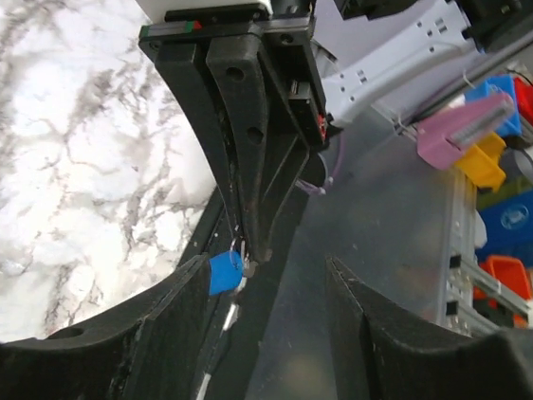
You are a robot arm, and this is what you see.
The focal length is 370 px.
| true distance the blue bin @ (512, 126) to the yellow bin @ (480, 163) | 0.16 meters. |
